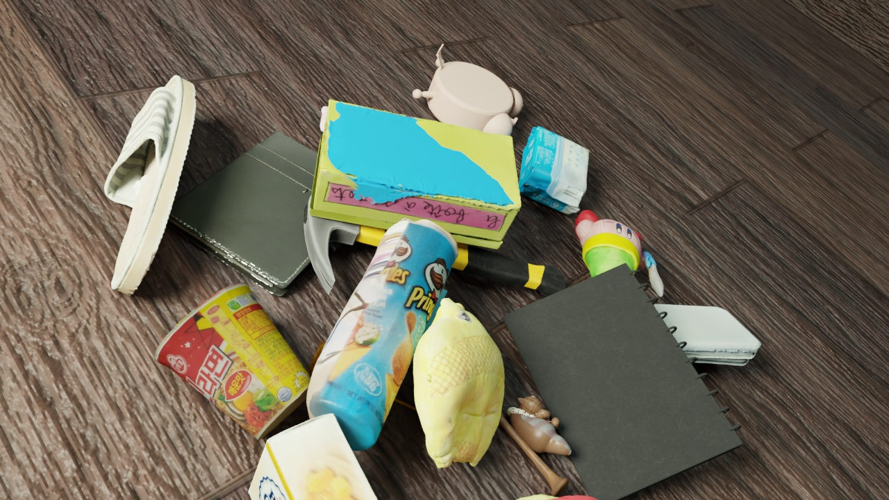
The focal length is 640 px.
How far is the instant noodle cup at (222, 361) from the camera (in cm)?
55.8
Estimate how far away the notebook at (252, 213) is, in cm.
73.7
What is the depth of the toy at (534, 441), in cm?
64.5
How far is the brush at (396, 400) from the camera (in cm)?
63.0
